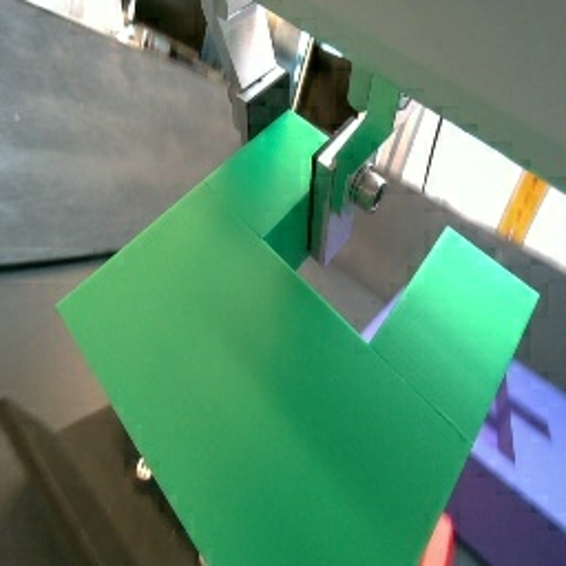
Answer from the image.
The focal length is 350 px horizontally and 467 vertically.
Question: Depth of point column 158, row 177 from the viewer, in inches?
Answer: 17

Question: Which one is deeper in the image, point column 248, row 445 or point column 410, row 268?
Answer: point column 410, row 268

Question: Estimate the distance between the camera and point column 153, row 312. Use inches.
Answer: 4

